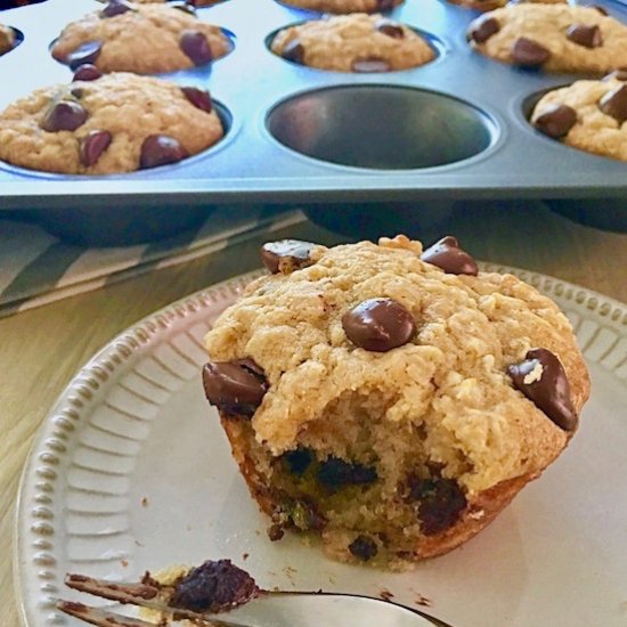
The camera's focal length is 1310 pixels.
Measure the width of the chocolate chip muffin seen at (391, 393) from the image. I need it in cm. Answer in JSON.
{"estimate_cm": 6.9}

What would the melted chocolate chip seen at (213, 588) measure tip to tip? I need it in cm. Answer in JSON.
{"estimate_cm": 1.4}

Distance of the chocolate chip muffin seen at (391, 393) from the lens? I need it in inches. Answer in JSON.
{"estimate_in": 9.1}

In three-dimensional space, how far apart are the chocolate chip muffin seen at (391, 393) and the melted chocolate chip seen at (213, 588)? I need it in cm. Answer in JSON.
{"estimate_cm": 4.6}

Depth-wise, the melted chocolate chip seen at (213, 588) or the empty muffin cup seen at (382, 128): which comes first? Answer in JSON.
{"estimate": "melted chocolate chip"}

